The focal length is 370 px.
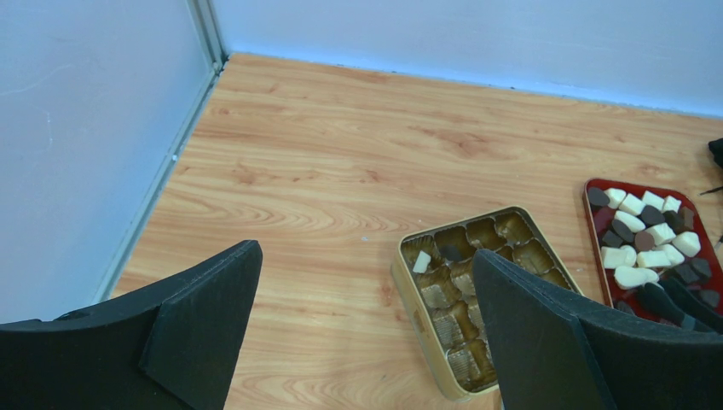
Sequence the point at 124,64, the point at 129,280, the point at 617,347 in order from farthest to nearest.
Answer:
the point at 124,64 > the point at 129,280 > the point at 617,347

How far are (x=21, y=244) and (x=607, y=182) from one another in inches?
29.12

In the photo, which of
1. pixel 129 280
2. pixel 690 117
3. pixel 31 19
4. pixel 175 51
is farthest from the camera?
pixel 690 117

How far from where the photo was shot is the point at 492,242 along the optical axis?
46.5cm

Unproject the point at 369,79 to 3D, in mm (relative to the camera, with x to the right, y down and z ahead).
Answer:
(3, -236, 668)

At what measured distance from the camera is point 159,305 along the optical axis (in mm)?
81

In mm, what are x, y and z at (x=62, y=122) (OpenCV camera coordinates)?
(-329, -93, 392)

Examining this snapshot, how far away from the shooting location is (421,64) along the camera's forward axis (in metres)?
0.681

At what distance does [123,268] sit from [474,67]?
0.645 metres

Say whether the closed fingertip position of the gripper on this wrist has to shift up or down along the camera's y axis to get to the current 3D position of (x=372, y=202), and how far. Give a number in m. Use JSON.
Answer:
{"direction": "up", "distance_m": 0.027}

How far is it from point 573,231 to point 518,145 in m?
0.167

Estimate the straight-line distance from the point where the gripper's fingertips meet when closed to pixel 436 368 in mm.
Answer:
295

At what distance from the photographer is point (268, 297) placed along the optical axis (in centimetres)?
44.0

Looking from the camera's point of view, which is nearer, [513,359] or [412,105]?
[513,359]

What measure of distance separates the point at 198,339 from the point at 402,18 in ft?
2.089

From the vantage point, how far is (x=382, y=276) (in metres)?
0.465

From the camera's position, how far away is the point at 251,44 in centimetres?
68.1

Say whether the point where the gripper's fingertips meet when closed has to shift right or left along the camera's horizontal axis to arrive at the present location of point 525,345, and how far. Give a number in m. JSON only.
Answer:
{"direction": "right", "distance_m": 0.043}

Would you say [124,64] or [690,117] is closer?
[124,64]

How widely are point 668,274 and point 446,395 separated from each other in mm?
352

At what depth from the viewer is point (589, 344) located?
71 mm

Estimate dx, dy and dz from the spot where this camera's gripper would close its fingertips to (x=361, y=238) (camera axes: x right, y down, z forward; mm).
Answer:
(-7, 21, 342)

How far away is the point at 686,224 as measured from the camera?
0.519 m

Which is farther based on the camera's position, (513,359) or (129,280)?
(129,280)

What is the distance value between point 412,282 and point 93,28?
46.7 cm

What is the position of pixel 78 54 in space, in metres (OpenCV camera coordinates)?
(-0.322, -0.171, 0.403)

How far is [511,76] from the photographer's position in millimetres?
680
